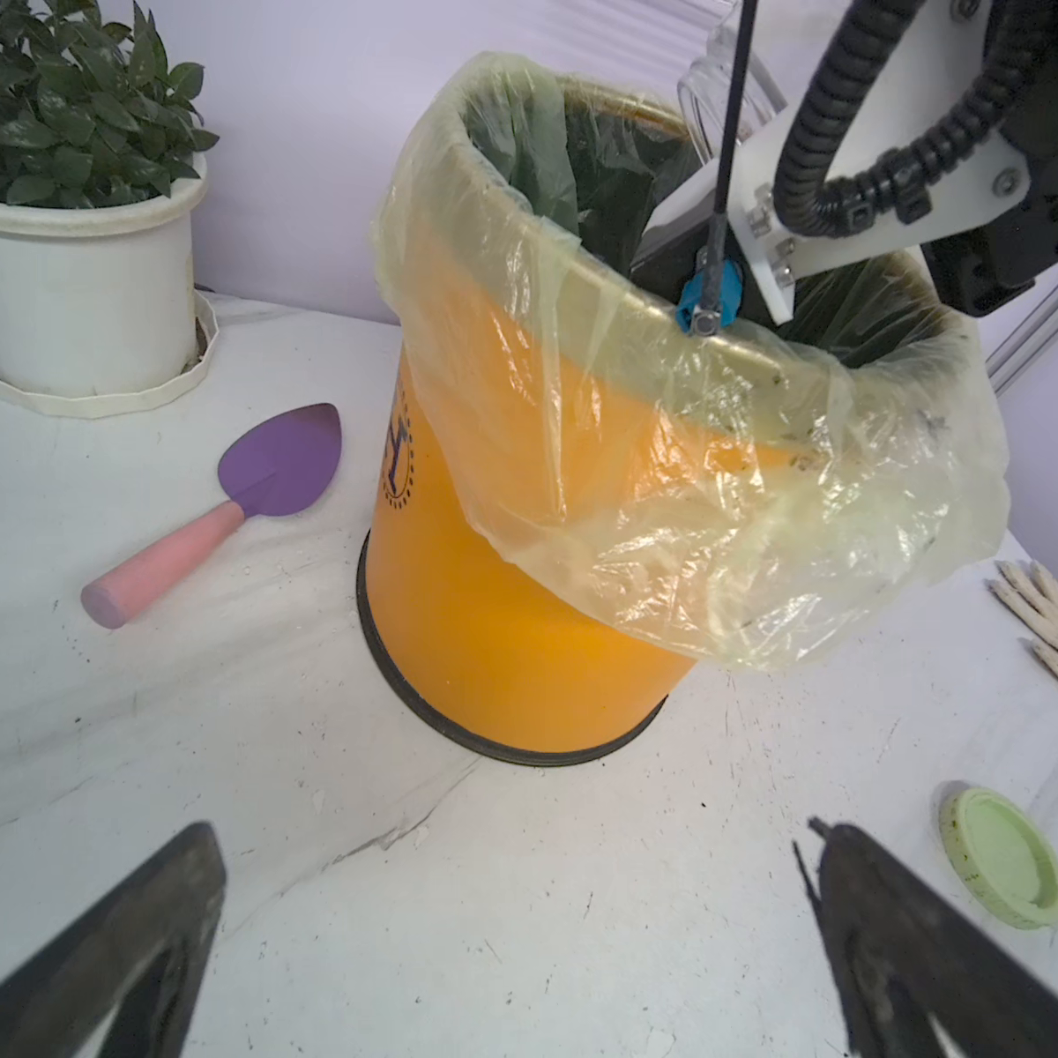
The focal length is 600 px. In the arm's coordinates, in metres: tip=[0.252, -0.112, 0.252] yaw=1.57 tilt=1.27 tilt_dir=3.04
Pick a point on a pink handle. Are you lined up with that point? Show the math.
Pink handle: pixel (113, 600)
Spot straight below the gripper: (365, 1043)
Gap right in the picture ≈ -0.160 m
Gap up in the picture ≈ 0.153 m
Picture right, in the arm's axes = (cos(yaw), sin(yaw)) = (cos(1.57), sin(1.57)) = (0.001, 1.000)
Picture up, in the arm's axes = (-sin(yaw), cos(yaw)) = (-1.000, 0.001)
Move = gap right × picture right + gap up × picture up = -0.160 × (0.001, 1.000) + 0.153 × (-1.000, 0.001) = (-0.153, -0.160) m
New position = tip + move = (0.252, -0.112) + (-0.153, -0.160) = (0.099, -0.272) m
Distance to move = √((-0.153)² + (-0.160)²) = 0.221 m
Lined up (within 0.02 m)? 0.221 ≥ 0.02, so no
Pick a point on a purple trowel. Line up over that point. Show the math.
Purple trowel: pixel (277, 465)
Spot straight below the gripper: (365, 1043)
Gap right in the picture ≈ -0.120 m
Gap up in the picture ≈ 0.290 m
Picture right, in the arm's axes = (cos(yaw), sin(yaw)) = (cos(1.57), sin(1.57)) = (0.001, 1.000)
Picture up, in the arm's axes = (-sin(yaw), cos(yaw)) = (-1.000, 0.001)
Move = gap right × picture right + gap up × picture up = -0.120 × (0.001, 1.000) + 0.290 × (-1.000, 0.001) = (-0.290, -0.120) m
New position = tip + move = (0.252, -0.112) + (-0.290, -0.120) = (-0.038, -0.232) m
Distance to move = √((-0.290)² + (-0.120)²) = 0.314 m
Already lined up (within 0.02 m)? 0.314 ≥ 0.02, so no
